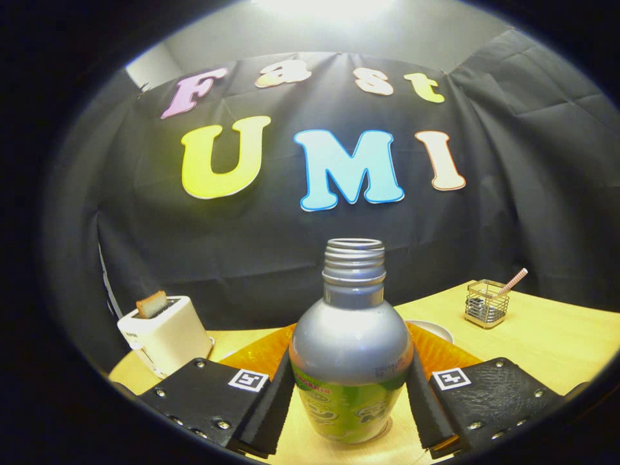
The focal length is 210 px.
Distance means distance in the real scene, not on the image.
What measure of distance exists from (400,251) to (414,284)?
0.142m

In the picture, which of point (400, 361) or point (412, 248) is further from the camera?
point (412, 248)

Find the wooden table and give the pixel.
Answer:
[552, 349]

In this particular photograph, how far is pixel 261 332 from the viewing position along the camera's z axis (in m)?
0.509

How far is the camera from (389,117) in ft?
2.083

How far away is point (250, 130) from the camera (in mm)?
602

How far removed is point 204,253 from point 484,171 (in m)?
1.132

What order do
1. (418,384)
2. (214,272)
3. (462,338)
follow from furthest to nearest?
1. (214,272)
2. (462,338)
3. (418,384)

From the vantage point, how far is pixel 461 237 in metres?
0.637

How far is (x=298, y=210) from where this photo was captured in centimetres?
59.9

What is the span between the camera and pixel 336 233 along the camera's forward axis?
0.602 meters

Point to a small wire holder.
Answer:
[486,311]

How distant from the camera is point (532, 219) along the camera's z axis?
470mm

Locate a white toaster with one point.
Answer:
(166, 332)

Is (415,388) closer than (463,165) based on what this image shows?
Yes

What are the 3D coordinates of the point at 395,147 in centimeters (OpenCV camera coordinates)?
(27.7, -34.0, 62.9)

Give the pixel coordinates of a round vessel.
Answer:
(434,330)

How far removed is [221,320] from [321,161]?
2.087ft

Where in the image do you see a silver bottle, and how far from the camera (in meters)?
(351, 349), 0.075 meters

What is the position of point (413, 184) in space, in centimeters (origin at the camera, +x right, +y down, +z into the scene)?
(33.4, -18.9, 62.7)

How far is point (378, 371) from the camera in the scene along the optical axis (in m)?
0.069
